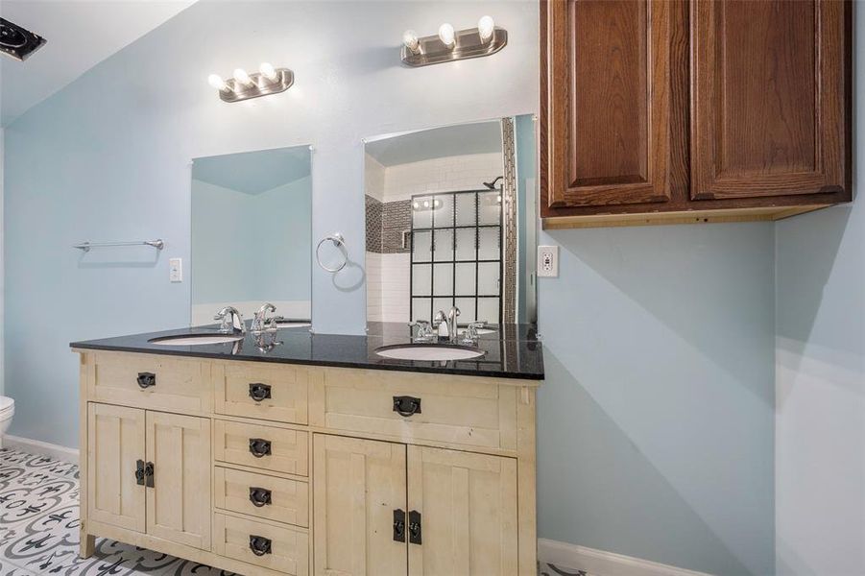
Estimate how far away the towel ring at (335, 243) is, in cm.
187.5
